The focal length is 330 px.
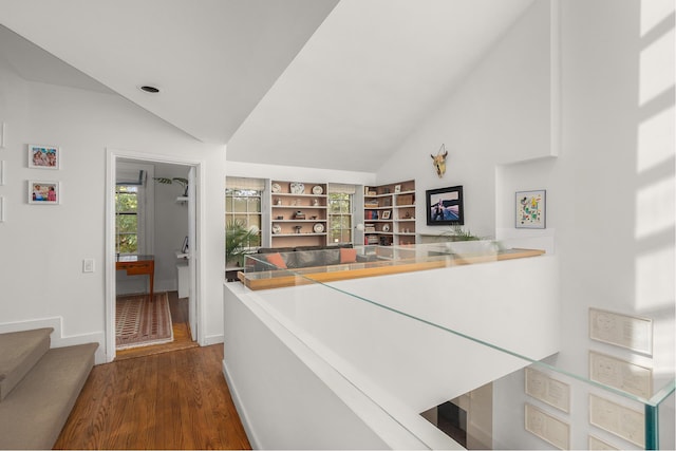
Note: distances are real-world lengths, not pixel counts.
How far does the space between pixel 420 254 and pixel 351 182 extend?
426cm

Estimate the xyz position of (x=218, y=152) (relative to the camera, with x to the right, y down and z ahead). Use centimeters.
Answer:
(-130, -79, 354)

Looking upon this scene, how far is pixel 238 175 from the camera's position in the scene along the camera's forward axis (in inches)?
218

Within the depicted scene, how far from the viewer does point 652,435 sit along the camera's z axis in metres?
0.43

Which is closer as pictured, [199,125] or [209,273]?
[199,125]

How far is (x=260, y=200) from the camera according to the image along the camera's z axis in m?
6.01

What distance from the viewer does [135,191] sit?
582 centimetres

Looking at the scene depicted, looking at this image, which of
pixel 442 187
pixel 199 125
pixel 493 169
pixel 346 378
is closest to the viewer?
pixel 346 378

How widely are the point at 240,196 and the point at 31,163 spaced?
3.26m

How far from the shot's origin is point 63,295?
2828mm

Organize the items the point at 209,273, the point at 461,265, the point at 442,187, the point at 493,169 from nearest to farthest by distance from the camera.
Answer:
the point at 461,265
the point at 209,273
the point at 493,169
the point at 442,187

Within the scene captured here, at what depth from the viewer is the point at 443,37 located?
164 inches

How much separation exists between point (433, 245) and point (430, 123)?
128 inches

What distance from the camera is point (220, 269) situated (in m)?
3.55

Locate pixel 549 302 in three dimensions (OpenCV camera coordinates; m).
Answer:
(2.19, 0.80, 3.36)

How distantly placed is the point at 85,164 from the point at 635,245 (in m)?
5.21

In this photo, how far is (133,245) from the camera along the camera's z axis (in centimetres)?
583

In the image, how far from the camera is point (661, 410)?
0.43 m

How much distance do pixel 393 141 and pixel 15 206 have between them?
5056 millimetres

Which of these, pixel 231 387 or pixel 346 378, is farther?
pixel 231 387

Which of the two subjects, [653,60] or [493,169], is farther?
[493,169]

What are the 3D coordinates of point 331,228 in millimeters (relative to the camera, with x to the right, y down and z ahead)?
(-139, 64, 6605)

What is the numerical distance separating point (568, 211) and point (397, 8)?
301 centimetres
